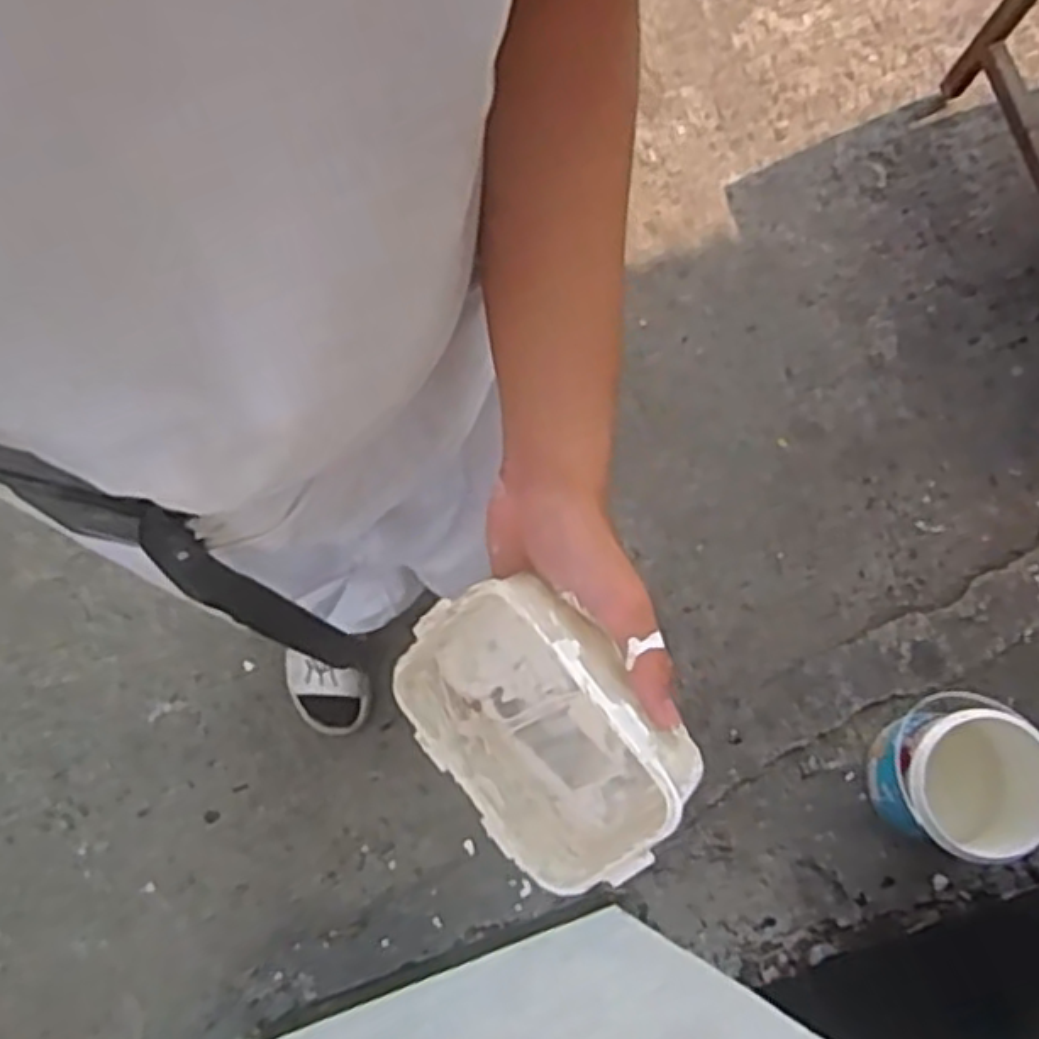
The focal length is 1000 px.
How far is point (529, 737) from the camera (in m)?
0.45
